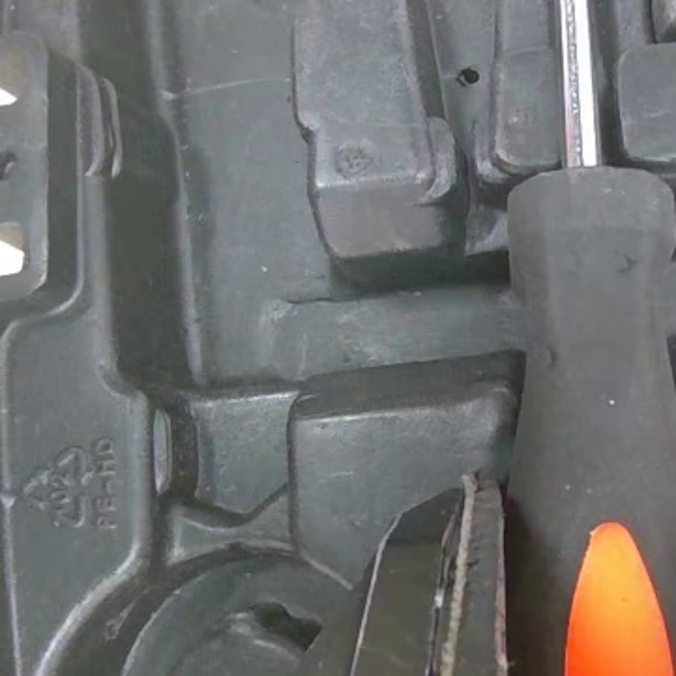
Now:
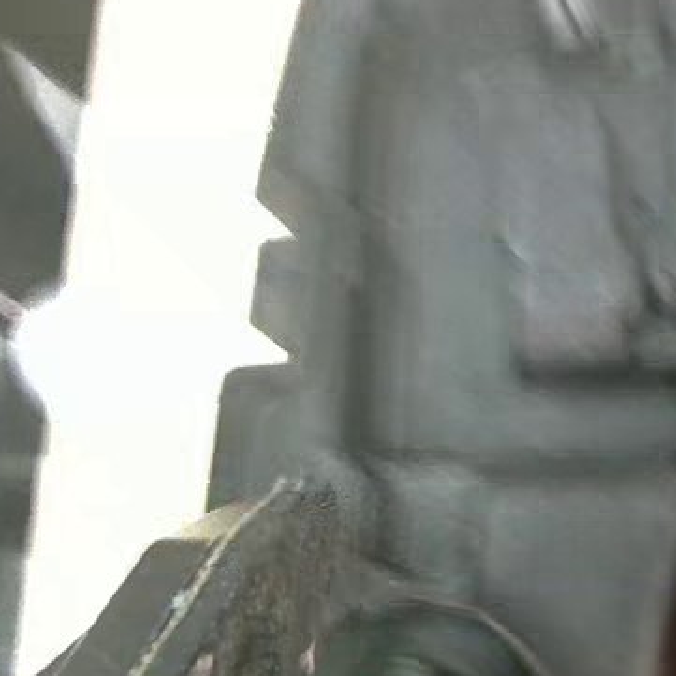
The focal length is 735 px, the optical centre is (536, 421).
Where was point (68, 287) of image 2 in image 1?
out of view
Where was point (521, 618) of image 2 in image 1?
[344, 553]
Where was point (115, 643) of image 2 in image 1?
on the gripper
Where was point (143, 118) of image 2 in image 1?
out of view
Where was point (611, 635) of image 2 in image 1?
hidden
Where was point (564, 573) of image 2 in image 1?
[387, 501]
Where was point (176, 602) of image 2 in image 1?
on the gripper
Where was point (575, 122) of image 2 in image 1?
out of view
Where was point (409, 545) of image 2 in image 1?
[217, 481]
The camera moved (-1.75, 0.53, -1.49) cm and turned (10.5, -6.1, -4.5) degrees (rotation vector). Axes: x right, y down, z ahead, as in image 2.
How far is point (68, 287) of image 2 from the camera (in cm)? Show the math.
Match in image 1: out of view, so can't triangulate
Depth ~ 21.0 cm
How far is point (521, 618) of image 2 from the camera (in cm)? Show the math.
Match in image 1: (344, 553)
Lens distortion: small
Without the rotation = (344, 553) rotated by (-10.5, 6.1, 4.5) degrees = (403, 680)
Shift in x = 403 - 521 = -118 px
Pixels from centre = 403 - 536 = -133 px
Depth = (focal length * move right - pixels from centre * move ahead) / shift = (735 * (-1.75) - (-133) * (-1.49)) / (-118) = (-1286.25 - 198.17) / (-118) = -1484.42 / (-118) = 12.6 cm
